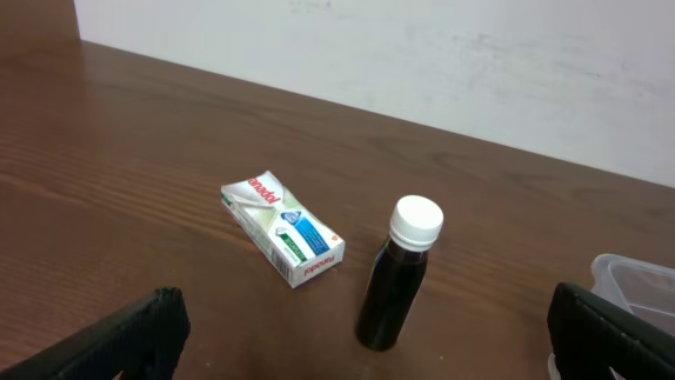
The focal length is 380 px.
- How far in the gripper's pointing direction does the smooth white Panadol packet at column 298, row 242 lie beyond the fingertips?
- 17.0cm
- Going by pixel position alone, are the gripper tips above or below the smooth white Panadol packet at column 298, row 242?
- below
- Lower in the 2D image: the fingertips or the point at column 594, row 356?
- the point at column 594, row 356
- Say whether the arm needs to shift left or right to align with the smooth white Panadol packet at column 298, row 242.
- left
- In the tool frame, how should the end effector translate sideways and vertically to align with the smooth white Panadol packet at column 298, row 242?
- 4.7cm to the left and 10.9cm down
